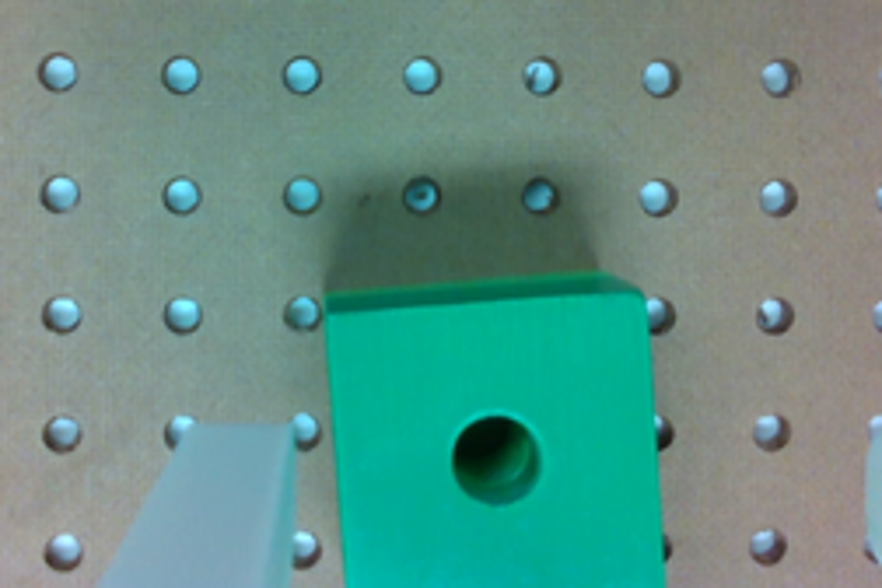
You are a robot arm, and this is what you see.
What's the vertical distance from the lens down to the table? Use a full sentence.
The lens's height over the table is 226 millimetres.

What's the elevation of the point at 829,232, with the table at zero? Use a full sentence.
The point at 829,232 is 0 millimetres above the table.

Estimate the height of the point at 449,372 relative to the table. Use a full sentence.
The point at 449,372 is 32 millimetres above the table.

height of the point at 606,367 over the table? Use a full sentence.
Measured up from the table, the point at 606,367 is at 32 millimetres.

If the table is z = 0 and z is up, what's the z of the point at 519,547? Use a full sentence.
Relative to the table, the height of the point at 519,547 is 31 millimetres.

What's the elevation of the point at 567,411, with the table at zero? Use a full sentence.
Measured up from the table, the point at 567,411 is at 32 millimetres.

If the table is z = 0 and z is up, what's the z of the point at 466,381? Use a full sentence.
The point at 466,381 is 32 millimetres above the table.

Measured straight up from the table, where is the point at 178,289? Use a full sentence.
Measured up from the table, the point at 178,289 is at 0 millimetres.

